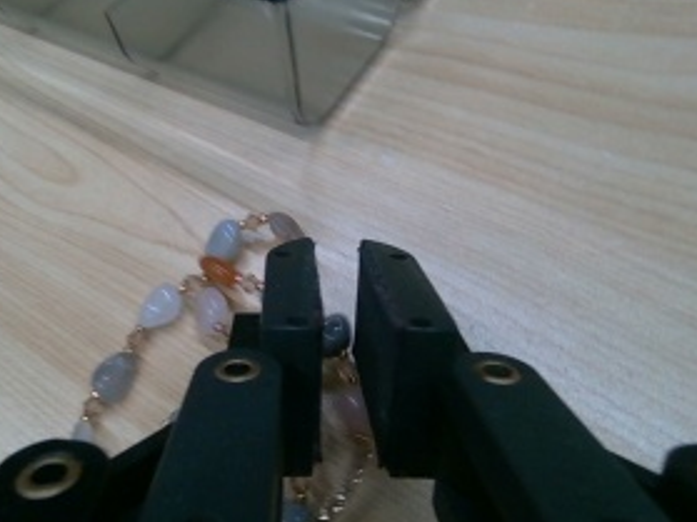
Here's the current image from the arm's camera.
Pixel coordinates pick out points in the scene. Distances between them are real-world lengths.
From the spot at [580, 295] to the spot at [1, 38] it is 204 mm.
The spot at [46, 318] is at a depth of 123 mm.
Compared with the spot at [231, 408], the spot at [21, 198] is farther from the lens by 80 mm.
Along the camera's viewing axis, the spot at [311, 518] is 98 mm out.
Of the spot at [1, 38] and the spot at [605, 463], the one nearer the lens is the spot at [605, 463].
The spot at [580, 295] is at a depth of 124 mm.
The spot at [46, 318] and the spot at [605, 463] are 118 mm apart.
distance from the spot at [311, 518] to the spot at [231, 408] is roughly 47 mm
